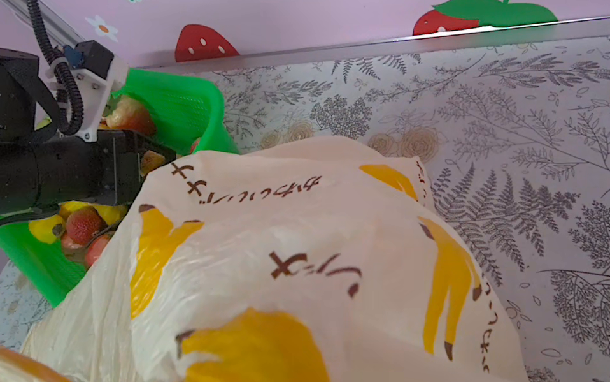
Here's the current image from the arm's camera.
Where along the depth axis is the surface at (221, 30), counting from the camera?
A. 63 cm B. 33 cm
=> A.
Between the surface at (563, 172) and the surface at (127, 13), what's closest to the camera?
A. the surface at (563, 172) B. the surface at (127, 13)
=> A.
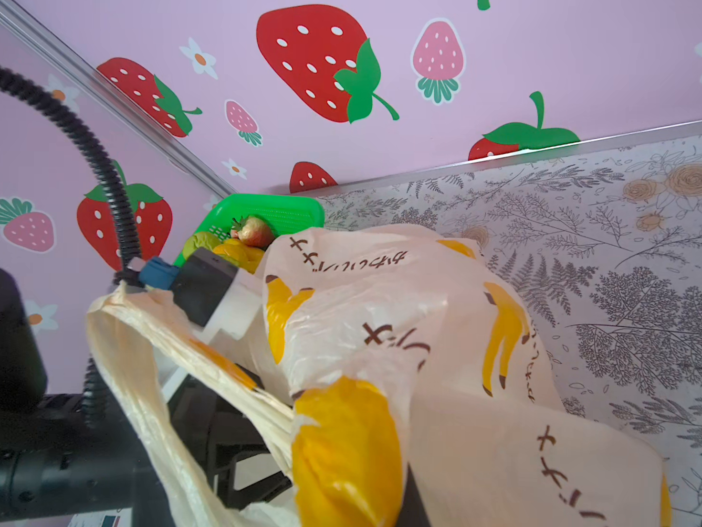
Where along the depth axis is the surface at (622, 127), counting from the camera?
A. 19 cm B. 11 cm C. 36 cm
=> C.
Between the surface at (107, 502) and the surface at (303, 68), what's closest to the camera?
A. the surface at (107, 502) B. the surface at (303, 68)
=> A.
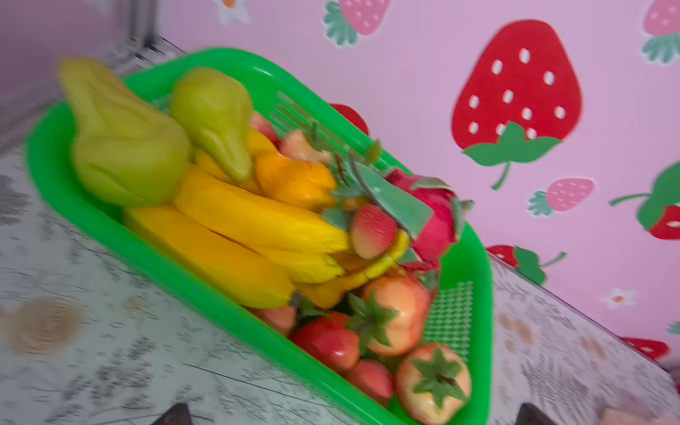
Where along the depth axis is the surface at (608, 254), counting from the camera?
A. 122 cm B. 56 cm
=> B.
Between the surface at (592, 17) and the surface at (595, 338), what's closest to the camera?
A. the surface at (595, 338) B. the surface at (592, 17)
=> B.
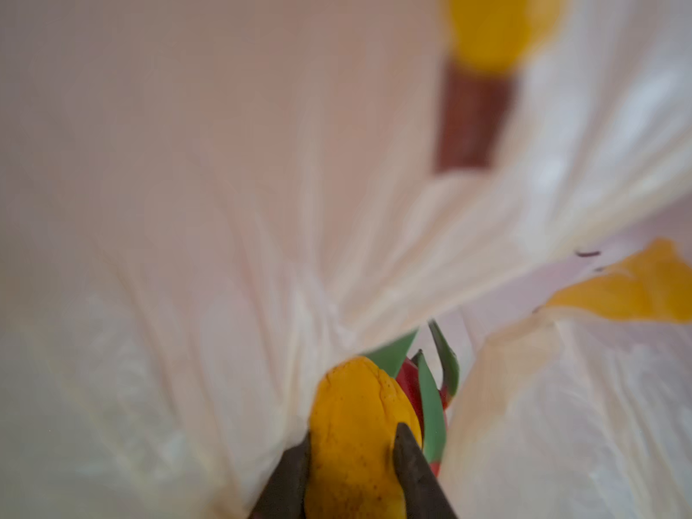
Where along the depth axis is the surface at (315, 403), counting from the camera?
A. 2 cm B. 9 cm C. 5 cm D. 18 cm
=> B.
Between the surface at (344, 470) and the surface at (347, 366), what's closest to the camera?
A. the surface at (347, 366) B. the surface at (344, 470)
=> B.
